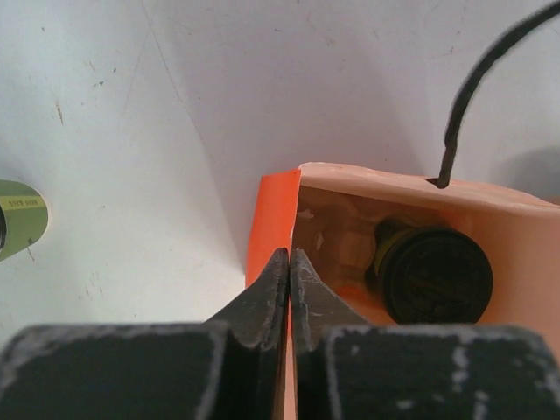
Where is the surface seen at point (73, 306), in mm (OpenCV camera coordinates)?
(-213, 100, 394)

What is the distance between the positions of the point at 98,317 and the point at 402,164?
365mm

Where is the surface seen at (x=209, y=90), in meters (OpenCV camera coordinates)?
(-0.072, -0.122, 0.386)

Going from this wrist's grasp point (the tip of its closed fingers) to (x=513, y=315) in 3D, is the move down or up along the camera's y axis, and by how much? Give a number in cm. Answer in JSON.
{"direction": "down", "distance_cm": 6.3}

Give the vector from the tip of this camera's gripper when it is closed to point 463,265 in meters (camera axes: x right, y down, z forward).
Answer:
(0.139, 0.025, 0.138)

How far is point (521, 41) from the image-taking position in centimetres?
40.9

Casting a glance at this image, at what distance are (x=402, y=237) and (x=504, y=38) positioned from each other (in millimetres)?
281

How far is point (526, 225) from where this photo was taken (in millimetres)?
272

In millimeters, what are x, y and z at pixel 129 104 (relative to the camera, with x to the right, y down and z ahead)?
(-150, -105, 380)

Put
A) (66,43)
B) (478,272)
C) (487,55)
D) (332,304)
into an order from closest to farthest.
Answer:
(332,304)
(478,272)
(66,43)
(487,55)

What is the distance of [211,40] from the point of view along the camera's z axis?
382mm

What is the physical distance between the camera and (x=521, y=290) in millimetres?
276

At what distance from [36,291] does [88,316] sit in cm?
5.7

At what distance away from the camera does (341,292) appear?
40.0 cm

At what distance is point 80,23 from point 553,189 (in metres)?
0.55

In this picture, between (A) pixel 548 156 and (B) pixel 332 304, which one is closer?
(B) pixel 332 304

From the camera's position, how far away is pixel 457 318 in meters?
0.29

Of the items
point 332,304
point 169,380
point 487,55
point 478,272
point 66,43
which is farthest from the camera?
point 487,55

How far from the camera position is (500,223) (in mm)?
302

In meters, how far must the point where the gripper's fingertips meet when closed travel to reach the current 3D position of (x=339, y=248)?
0.26

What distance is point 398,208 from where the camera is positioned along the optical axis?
1.284 feet

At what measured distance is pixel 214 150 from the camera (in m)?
0.39

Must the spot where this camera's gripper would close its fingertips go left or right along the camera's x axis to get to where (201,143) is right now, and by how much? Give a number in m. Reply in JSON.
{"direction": "left", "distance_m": 0.084}

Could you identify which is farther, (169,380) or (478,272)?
(478,272)

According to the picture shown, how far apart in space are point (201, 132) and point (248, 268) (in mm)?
147

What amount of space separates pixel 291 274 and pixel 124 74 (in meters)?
0.34
